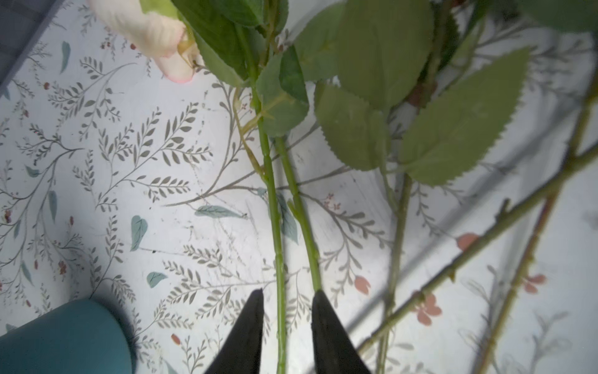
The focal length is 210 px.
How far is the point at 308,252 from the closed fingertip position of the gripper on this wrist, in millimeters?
34

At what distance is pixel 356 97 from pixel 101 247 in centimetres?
23.9

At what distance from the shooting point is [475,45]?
0.314 feet

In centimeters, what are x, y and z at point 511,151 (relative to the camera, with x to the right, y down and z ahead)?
(10.1, -1.4, 9.5)

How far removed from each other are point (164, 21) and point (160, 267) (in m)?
0.159

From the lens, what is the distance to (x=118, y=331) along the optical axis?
0.174 meters

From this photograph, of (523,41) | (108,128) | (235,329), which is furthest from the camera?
(108,128)

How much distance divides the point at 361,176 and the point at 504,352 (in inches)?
4.02

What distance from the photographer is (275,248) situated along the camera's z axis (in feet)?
0.433

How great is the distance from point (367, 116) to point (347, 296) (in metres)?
0.094

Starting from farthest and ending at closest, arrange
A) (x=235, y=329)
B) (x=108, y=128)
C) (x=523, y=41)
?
1. (x=108, y=128)
2. (x=523, y=41)
3. (x=235, y=329)

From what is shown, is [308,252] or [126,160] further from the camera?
[126,160]

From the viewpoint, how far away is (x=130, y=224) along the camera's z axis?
0.176 meters

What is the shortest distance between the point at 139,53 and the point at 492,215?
244 millimetres

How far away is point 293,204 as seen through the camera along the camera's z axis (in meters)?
0.128

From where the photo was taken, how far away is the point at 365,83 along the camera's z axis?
103 millimetres

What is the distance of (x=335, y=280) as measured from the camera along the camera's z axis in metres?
0.124

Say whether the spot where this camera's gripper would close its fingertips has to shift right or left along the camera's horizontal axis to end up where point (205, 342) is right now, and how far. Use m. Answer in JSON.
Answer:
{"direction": "left", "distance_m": 0.064}

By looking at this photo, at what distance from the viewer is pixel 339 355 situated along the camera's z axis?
2.38 inches

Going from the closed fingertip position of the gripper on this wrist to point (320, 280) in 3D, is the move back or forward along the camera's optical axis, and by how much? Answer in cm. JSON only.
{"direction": "forward", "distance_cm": 3.0}

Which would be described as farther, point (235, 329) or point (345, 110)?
point (345, 110)

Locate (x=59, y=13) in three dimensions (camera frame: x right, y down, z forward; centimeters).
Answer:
(-20.5, -14.2, 18.6)

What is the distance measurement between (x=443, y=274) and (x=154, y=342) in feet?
0.717

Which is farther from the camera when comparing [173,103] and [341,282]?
[173,103]

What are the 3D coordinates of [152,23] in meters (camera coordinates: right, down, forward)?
(-0.076, -0.082, 0.115)

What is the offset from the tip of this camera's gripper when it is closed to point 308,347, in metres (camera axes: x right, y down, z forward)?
(0.011, 0.045, 0.036)

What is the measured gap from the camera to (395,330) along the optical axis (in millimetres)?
115
